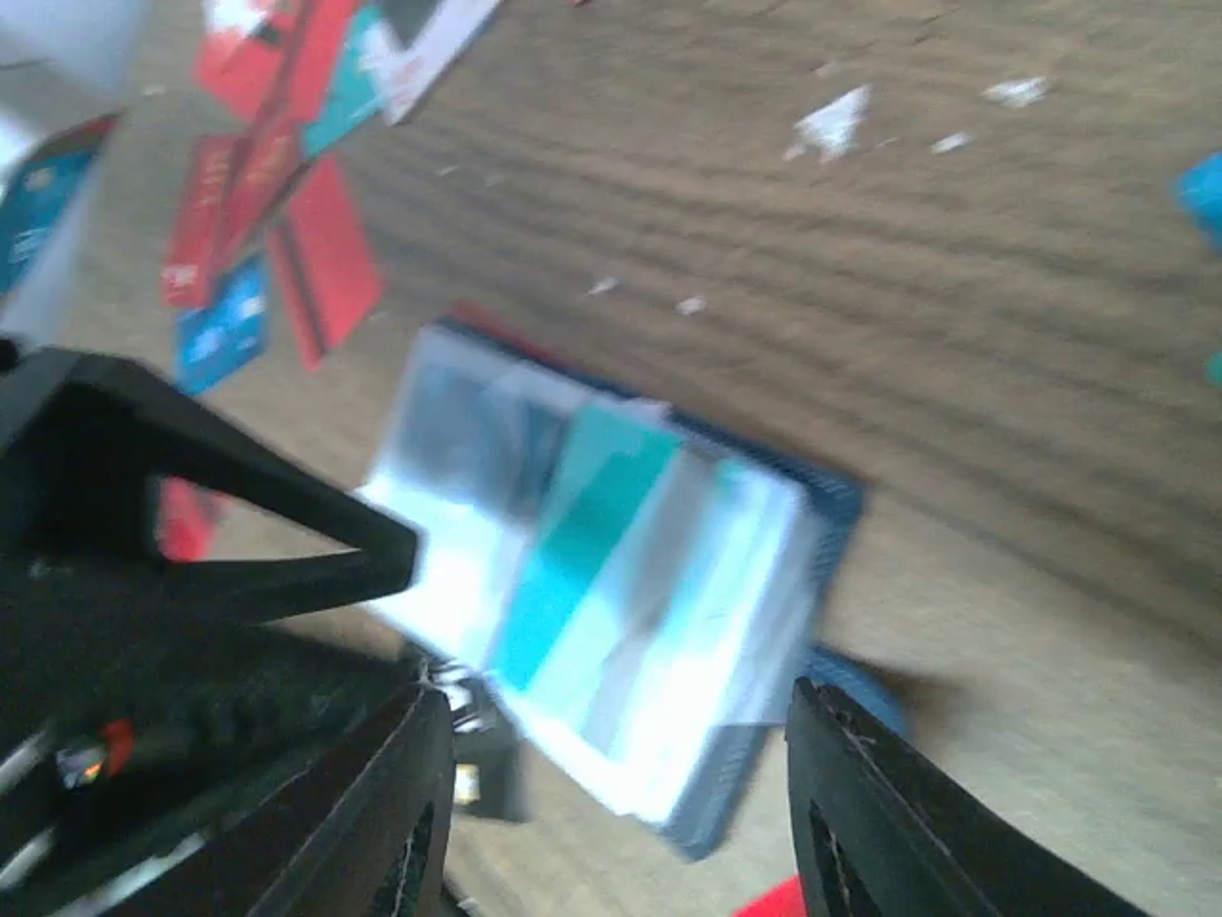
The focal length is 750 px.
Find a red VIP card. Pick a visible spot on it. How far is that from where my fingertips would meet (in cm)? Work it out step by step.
Where the fingertips would meet: at (619, 727), depth ≈ 9.5 cm
Red VIP card: at (188, 272), depth ≈ 39.5 cm
Ahead = object depth - fingertip depth = 39.5 - 9.5 = 30.0 cm
Right of the fingertips ≈ -22.6 cm
Down from the fingertips ≈ -13.4 cm
Straight-line distance = √(ahead² + right² + down²) = √(30.0² + (-22.6)² + (-13.4)²) = 39.9 cm
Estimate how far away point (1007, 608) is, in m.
0.157
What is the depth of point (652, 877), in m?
0.199
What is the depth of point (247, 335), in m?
0.353
